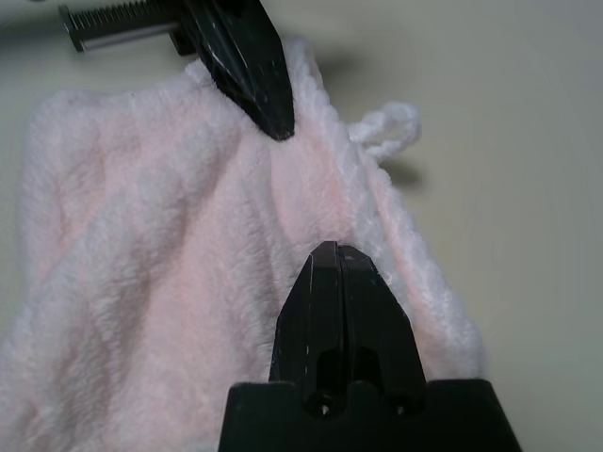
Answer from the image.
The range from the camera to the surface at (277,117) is one hundred eighty-one millimetres.
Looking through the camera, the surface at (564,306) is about one hundred twenty-five millimetres away.
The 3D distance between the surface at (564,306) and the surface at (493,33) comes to one hundred seventy-two millimetres.
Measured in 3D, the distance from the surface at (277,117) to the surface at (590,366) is one hundred fifty-six millimetres.
